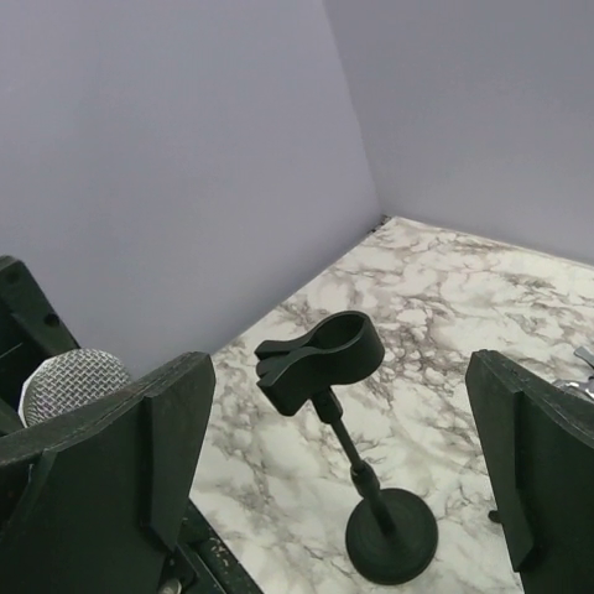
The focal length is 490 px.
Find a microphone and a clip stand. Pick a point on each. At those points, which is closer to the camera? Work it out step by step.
Microphone: at (74, 378), depth ~ 20.6 cm
Clip stand: at (390, 531), depth ~ 55.9 cm
Depths: 20.6 < 55.9
Closer: microphone
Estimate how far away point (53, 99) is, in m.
0.664
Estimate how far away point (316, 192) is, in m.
1.027
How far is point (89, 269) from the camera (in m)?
0.760
